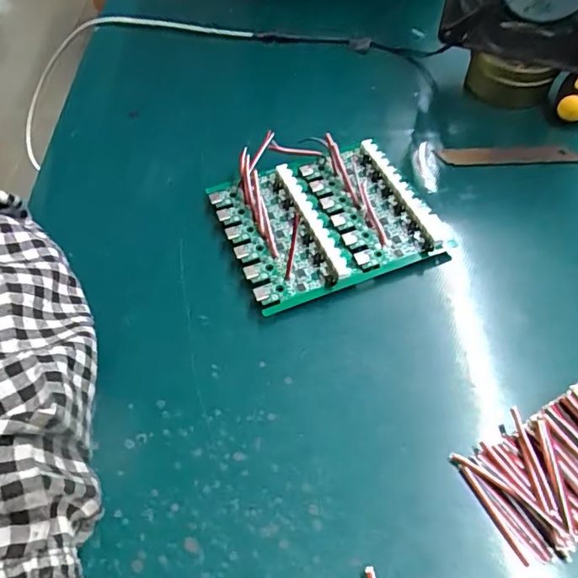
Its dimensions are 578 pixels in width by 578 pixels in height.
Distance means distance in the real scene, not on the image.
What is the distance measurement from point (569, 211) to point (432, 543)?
8.78 inches

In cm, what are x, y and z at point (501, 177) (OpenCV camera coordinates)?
(14.2, -7.4, 35.3)

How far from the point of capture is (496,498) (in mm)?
242

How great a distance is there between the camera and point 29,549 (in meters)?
0.176

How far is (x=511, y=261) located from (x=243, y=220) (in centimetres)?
16.5

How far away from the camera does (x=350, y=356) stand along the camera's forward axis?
0.287 meters

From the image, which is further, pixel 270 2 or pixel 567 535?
pixel 270 2

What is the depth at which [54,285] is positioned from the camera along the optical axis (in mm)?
267

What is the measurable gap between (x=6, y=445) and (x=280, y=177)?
220mm

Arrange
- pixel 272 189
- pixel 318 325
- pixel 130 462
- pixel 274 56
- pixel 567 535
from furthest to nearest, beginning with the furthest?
pixel 274 56, pixel 272 189, pixel 318 325, pixel 130 462, pixel 567 535

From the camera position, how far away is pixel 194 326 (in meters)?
0.296

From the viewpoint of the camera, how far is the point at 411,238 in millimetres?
315

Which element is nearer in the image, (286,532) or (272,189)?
(286,532)

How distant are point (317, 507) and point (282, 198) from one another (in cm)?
18.3

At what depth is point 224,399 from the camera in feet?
0.893

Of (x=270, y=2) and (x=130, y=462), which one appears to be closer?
(x=130, y=462)

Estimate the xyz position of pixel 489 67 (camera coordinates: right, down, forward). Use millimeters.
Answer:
(146, -162, 388)

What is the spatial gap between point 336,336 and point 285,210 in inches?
3.45

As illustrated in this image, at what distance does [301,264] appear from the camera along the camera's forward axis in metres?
0.308

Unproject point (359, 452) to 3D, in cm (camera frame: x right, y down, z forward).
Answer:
(3.4, 7.9, 25.9)

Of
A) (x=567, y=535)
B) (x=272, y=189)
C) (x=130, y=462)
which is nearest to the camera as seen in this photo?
(x=567, y=535)

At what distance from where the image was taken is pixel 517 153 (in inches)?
14.24

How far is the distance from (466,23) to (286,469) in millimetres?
317
